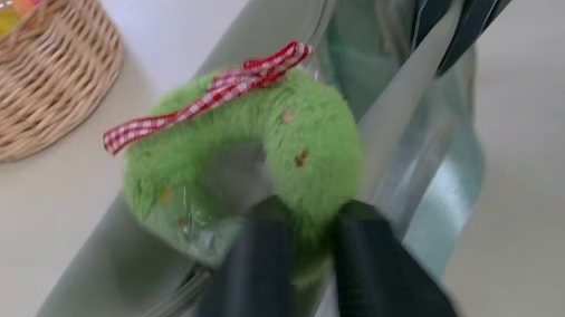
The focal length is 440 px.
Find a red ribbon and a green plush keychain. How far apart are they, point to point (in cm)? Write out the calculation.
Red ribbon: at (230, 85), depth ≈ 10.4 cm
Green plush keychain: at (265, 102), depth ≈ 10.1 cm
Gap in the image plane ≈ 0.9 cm
Depth gap = 10.4 - 10.1 = 0.3 cm
Distance = √(gap in the image plane² + depth gap²) = √(0.9² + 0.3²) = 0.9 cm
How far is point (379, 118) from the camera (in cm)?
11.3
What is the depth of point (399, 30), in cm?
16.6
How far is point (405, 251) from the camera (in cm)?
7.4
